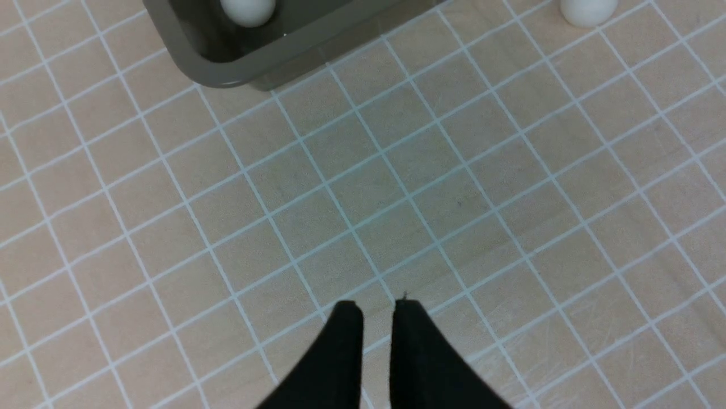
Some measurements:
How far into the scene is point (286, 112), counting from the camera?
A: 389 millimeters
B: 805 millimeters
A
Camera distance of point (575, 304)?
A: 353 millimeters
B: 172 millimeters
A
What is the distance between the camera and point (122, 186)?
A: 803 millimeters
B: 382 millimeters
B
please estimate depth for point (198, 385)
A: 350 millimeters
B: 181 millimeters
A
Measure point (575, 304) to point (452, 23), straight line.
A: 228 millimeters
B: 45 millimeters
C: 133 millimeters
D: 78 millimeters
A
